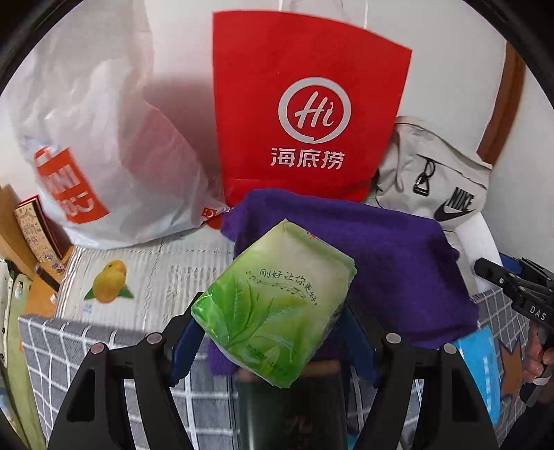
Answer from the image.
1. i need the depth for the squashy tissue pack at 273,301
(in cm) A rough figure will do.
around 9 cm
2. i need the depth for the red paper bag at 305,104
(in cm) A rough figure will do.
around 20 cm
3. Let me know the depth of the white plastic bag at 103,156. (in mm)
around 126 mm
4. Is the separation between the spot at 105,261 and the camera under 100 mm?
no
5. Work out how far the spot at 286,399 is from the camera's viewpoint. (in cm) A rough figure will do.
around 12 cm
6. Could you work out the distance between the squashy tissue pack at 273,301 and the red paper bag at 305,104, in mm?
around 210 mm
